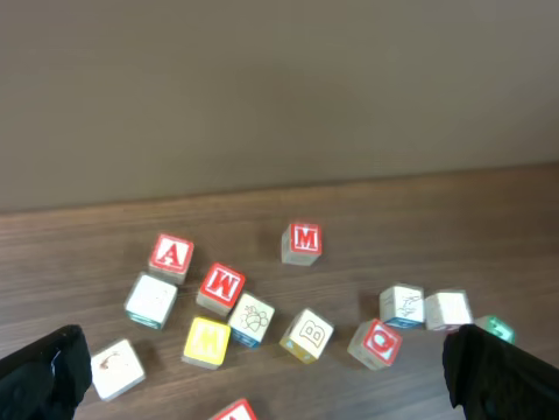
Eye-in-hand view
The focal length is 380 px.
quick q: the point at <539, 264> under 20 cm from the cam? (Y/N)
N.
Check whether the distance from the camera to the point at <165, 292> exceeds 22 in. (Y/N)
N.
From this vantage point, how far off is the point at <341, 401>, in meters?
That's 0.320 m.
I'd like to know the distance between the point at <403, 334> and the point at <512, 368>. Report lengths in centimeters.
Close to 31.4 cm.
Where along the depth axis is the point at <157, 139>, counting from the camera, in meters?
The point at <157, 139> sits about 0.297 m away.
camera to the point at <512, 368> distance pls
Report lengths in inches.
Roughly 2.9 in.
